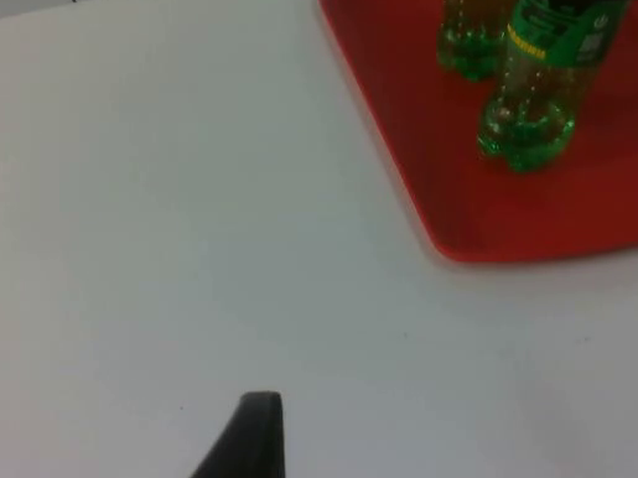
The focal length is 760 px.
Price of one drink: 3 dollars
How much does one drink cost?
3 dollars
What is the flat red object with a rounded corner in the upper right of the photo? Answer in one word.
Tray
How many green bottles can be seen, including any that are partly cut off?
There are two green bottles in view.
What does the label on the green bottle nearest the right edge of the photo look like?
The label is dark green with some yellow and pale markings on it.
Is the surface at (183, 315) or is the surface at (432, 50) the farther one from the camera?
surface at (432, 50)
